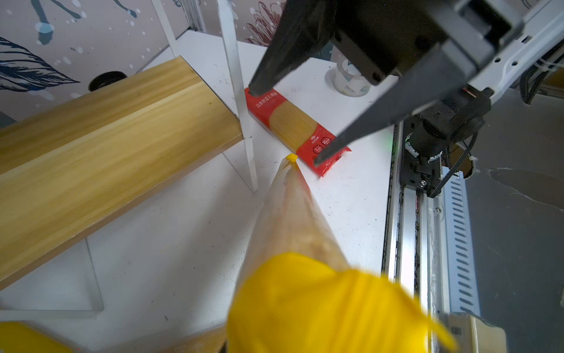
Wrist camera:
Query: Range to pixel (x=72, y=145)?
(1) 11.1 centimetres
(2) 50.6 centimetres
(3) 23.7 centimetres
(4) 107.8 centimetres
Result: 3
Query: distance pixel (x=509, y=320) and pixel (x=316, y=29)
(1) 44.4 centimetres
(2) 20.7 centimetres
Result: 1
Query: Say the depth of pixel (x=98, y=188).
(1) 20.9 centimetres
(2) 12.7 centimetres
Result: 1
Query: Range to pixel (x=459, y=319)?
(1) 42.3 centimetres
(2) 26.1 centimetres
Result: 2
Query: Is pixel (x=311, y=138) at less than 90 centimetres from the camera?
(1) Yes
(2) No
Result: 1
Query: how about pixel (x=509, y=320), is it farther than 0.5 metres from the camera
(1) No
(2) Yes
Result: 1
